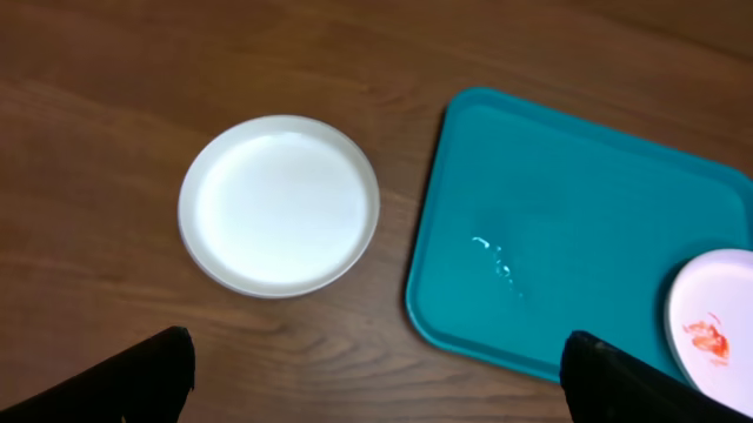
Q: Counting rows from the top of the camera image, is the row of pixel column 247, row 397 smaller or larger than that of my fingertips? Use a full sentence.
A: The row number is larger for pixel column 247, row 397.
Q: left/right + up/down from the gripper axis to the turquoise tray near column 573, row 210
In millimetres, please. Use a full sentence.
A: Aligning the claw with the turquoise tray near column 573, row 210 in the end effector's frame takes 223 mm to the right and 117 mm down.
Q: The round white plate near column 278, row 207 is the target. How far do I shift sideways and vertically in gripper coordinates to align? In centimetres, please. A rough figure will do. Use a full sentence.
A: In the gripper's own frame, pointing the fingers straight at the round white plate near column 278, row 207 calls for a shift of 10 cm to the left and 9 cm down.
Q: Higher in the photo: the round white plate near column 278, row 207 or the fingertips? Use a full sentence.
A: The round white plate near column 278, row 207 is higher in the photo.
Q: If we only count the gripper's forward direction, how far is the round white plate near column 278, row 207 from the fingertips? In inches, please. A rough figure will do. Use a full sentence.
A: In the gripper's forward direction, the gap from the tips to the round white plate near column 278, row 207 measures 11 in.
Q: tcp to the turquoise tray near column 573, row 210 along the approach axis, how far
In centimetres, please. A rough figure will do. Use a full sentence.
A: Moving straight along its axis, the tool tip reaches the level of the turquoise tray near column 573, row 210 after 32 cm.
